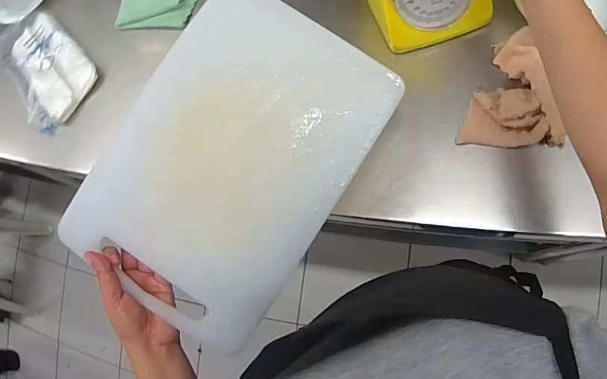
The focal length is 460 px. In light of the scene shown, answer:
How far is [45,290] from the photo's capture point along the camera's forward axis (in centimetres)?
151.4

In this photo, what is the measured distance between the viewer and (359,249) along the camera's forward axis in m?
1.322

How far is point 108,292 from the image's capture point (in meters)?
0.389

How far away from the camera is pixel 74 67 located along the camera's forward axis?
60.6 cm

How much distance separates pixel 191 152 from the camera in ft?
1.348

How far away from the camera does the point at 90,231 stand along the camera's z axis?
0.407 metres

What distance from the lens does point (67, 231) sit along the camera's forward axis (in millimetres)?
405
